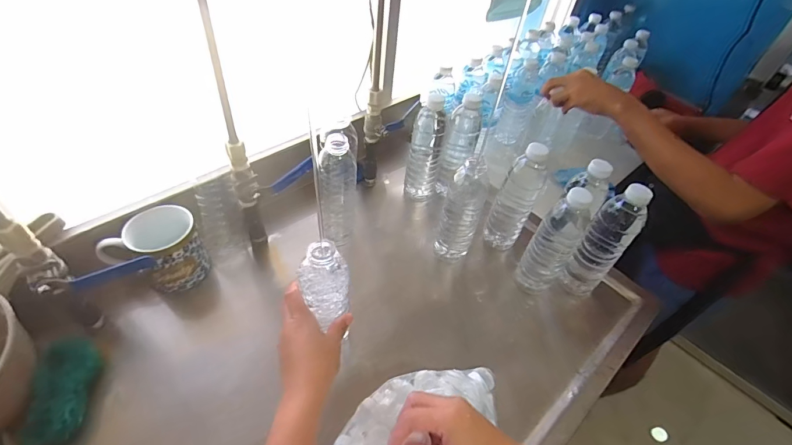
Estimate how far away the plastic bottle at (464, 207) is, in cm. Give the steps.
Edge pixels: (479, 156), (445, 258)
Real size ~ 17.0 cm
Size in pixels = sqrt((479 - 445)**2 + (258 - 156)**2) = 108 px
Focal length ~ 390 px
Depth = focal length * real size / size in pixels = 390 * 17.0 / 108 = 61.4 cm
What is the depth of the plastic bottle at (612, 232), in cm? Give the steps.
Edge pixels: (647, 187), (565, 290)
Real size ~ 19.8 cm
Size in pixels = sqrt((647 - 565)**2 + (290 - 187)**2) = 132 px
Depth = focal length * real size / size in pixels = 390 * 19.8 / 132 = 58.5 cm
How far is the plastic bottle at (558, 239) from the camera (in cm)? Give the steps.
Edge pixels: (587, 189), (525, 288)
Real size ~ 17.5 cm
Size in pixels = sqrt((587 - 525)**2 + (288 - 189)**2) = 117 px
Depth = focal length * real size / size in pixels = 390 * 17.5 / 117 = 58.3 cm
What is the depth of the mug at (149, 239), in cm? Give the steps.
Edge pixels: (94, 251), (206, 251)
Real size ~ 16.0 cm
Size in pixels = 206 - 94 = 112 px
Depth = focal length * real size / size in pixels = 390 * 16.0 / 112 = 55.7 cm
